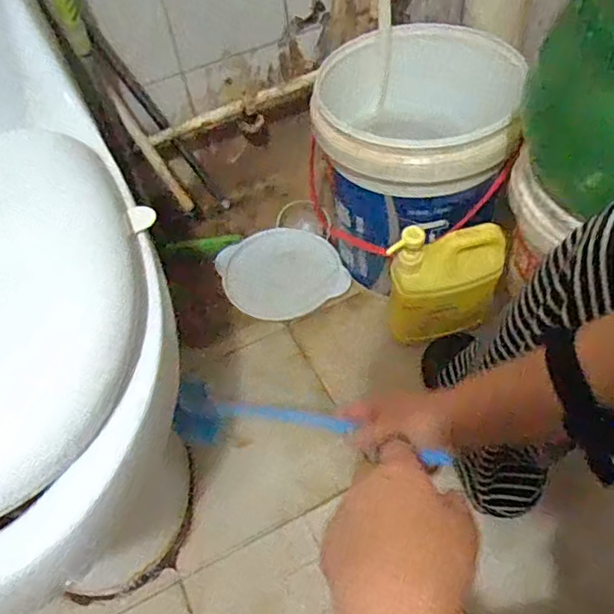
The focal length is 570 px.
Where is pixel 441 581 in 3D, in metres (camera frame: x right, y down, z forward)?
(0.057, 0.116, 0.241)

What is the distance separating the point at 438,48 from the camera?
853mm

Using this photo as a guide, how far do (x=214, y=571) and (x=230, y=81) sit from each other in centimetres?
78.0

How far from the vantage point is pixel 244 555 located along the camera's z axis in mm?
751

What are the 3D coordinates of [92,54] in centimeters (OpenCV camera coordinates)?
(-30.2, -35.6, 80.0)

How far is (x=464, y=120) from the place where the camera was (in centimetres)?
91.1

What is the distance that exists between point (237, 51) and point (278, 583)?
829 millimetres

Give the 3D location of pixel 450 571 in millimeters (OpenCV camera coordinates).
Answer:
(62, 115, 247)

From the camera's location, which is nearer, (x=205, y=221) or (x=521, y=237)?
(x=521, y=237)

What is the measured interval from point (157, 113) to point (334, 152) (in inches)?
14.00

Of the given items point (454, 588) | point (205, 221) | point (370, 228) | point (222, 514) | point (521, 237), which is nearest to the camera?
point (454, 588)

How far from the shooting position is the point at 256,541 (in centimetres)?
76.1

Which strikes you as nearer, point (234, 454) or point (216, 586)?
point (216, 586)

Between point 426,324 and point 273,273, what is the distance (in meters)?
0.30

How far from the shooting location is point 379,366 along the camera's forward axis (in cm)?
91.6

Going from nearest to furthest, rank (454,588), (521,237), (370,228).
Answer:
1. (454,588)
2. (521,237)
3. (370,228)

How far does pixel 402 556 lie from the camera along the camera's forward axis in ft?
0.82

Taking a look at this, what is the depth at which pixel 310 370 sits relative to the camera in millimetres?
925

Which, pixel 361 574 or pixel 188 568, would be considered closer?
pixel 361 574

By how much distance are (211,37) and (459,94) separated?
41.3 centimetres

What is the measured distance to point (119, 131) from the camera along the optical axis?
89.0 cm

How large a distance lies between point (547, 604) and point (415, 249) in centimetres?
46.6

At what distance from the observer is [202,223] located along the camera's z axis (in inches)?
44.85
